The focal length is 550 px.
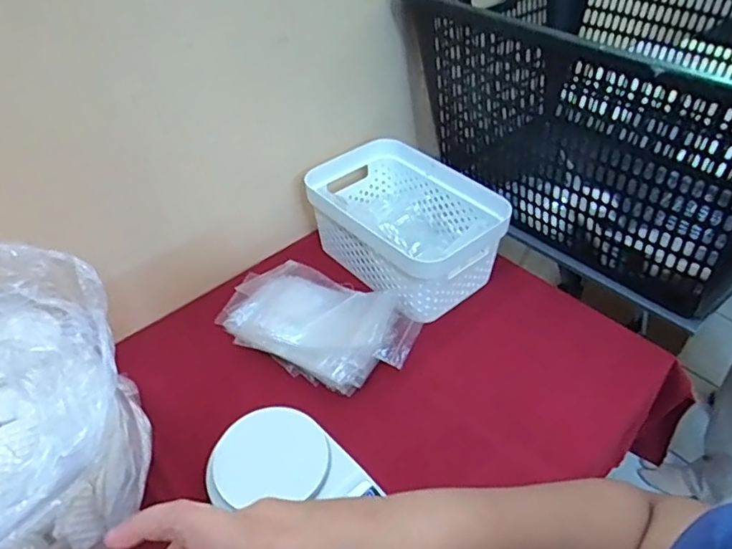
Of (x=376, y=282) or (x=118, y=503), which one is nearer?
(x=118, y=503)

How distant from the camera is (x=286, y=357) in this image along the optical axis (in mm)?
663

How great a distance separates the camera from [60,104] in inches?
30.88

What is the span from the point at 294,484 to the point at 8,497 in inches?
10.72

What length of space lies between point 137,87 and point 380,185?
1.253ft

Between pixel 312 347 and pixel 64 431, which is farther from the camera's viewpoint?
pixel 312 347

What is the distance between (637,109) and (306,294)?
1.422 ft

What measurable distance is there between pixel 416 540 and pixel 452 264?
456mm

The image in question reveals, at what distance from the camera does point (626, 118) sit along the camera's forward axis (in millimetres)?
596

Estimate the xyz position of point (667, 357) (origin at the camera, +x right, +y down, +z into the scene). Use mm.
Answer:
(360, 100, 662)

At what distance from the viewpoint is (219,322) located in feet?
2.365

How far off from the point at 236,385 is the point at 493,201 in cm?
39.8

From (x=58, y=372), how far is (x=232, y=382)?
0.274m

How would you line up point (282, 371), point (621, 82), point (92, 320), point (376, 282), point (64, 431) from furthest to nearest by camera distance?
point (376, 282)
point (282, 371)
point (621, 82)
point (92, 320)
point (64, 431)

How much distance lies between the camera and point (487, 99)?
71.7 cm

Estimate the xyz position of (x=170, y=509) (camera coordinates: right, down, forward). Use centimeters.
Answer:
(-9.0, 10.9, 25.6)

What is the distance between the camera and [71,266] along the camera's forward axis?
41.0 centimetres

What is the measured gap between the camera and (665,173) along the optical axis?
0.572 metres

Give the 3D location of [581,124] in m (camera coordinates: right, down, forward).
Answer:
(0.243, -0.169, 0.622)

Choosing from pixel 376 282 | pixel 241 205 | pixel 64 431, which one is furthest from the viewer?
pixel 241 205

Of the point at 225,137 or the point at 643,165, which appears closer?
the point at 643,165

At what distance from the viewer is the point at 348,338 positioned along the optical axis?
647 millimetres

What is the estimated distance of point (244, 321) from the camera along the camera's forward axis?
2.322 feet
